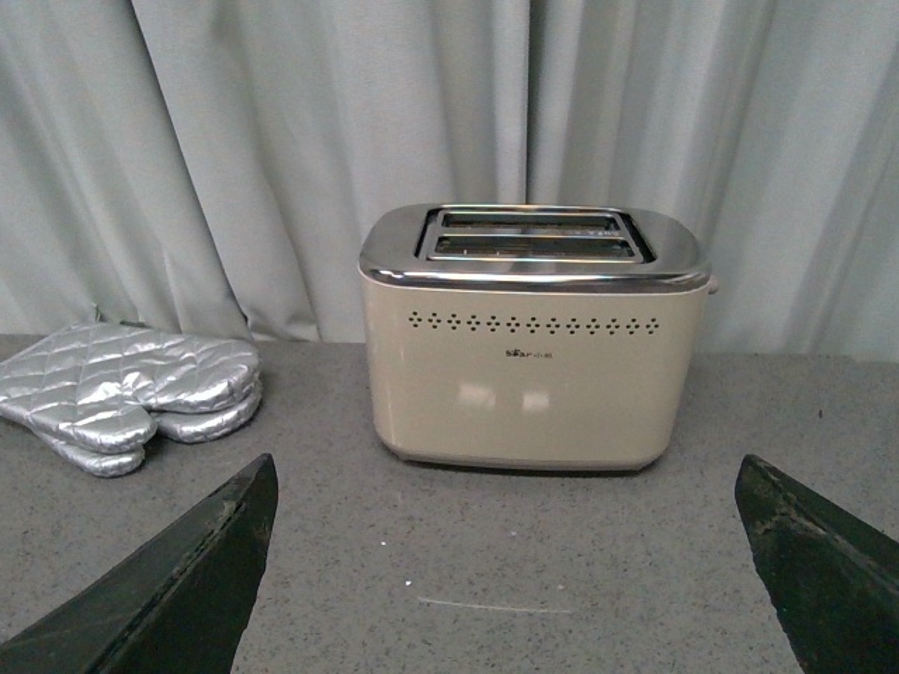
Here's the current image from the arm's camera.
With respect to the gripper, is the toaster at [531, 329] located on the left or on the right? right
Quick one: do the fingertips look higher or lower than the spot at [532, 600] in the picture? higher
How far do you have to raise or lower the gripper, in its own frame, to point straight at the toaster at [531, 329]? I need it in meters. down: 0.114
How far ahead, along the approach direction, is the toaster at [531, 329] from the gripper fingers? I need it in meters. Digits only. 0.262
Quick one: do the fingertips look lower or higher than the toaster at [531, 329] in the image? lower
